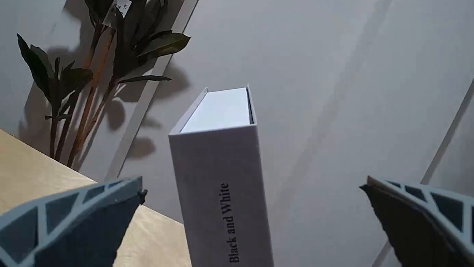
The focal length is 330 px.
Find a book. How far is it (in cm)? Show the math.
Location: (214, 139)
Endpoints: (192, 265), (272, 255)
Span in pixels = √((272 - 192)² + (265 - 255)²) = 81 px
True span ≈ 3.9 cm
Depth = focal length · true span / span in pixels = 330 · 3.9 / 81 = 15.9 cm
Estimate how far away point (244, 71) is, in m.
1.62
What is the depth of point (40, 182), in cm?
46.2
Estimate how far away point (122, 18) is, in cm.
125.0
